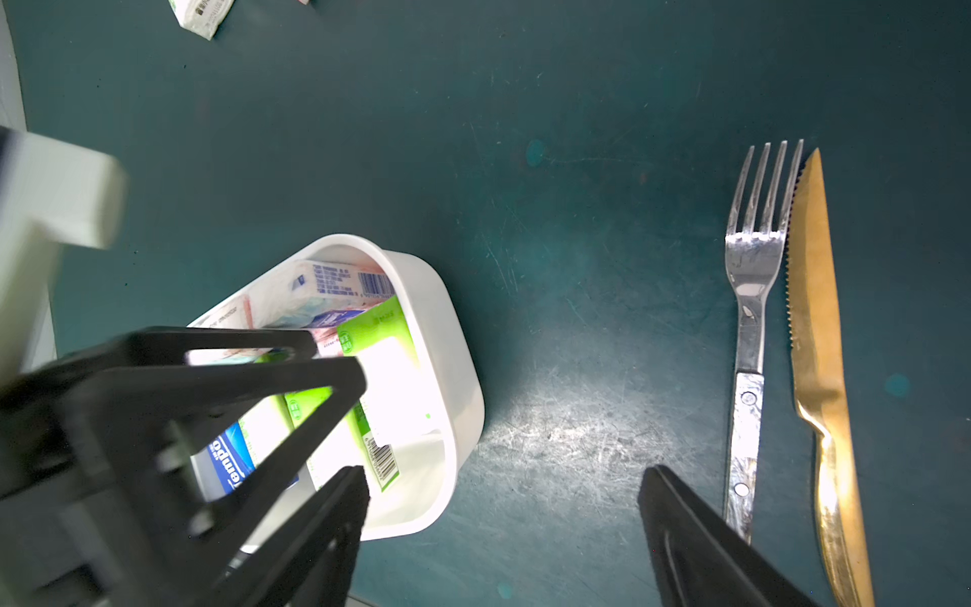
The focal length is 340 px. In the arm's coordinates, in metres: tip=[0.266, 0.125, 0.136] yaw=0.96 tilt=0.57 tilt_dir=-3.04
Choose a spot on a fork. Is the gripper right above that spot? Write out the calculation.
Fork: pixel (749, 324)
Going straight down, the gripper lands at: (578, 377)
Error right in the image ≈ 0.087 m
Error up in the image ≈ 0.036 m
Image right, in the arm's axes = (cos(yaw), sin(yaw)) = (cos(0.96), sin(0.96)) = (0.574, 0.819)
Image up, in the arm's axes = (-sin(yaw), cos(yaw)) = (-0.819, 0.574)
Move = error right × image right + error up × image up = 0.087 × (0.574, 0.819) + 0.036 × (-0.819, 0.574) = (0.020, 0.092) m
Goal = tip + move = (0.266, 0.125) + (0.020, 0.092) = (0.286, 0.217) m
Distance to move = √(0.020² + 0.092²) = 0.094 m
Lined up (within 0.02 m)? 0.094 ≥ 0.02, so no
